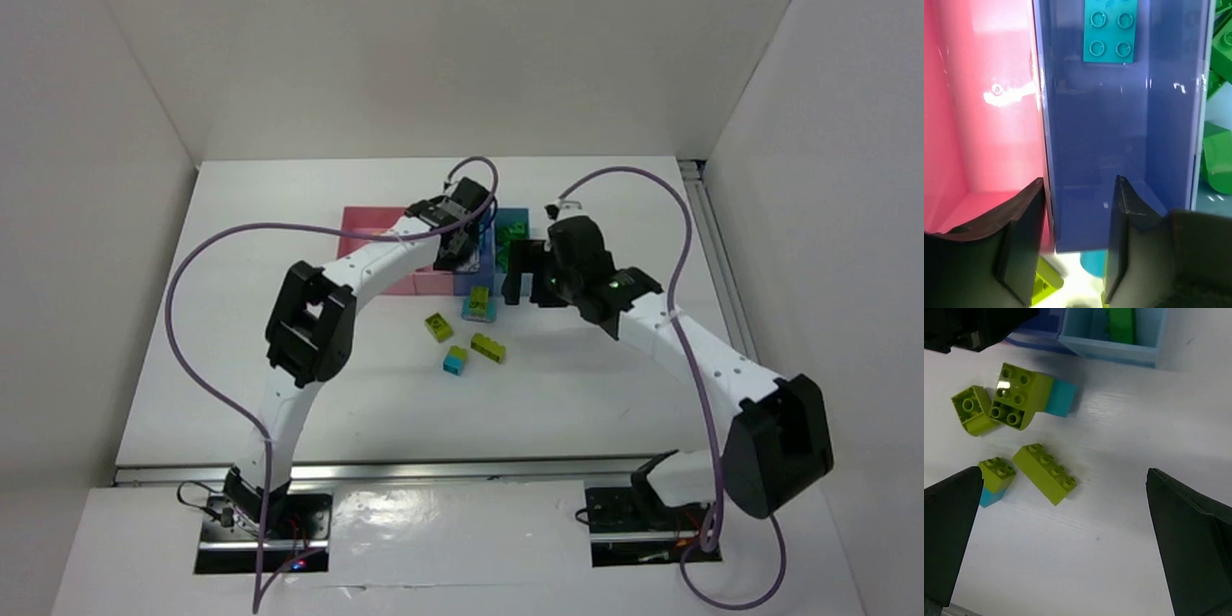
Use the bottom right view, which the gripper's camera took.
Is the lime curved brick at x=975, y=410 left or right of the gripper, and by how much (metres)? Best guess: 0.099 m left.
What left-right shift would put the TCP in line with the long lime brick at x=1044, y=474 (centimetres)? For the long lime brick at x=1044, y=474: 2.3 cm left.
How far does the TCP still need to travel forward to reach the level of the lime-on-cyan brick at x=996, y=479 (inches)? 2.9 in forward.
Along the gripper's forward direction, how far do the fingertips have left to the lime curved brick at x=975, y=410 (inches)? That'd be 5.4 in.
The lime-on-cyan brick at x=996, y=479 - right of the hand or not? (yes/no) no
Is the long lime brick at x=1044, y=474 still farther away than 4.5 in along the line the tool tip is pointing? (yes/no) no
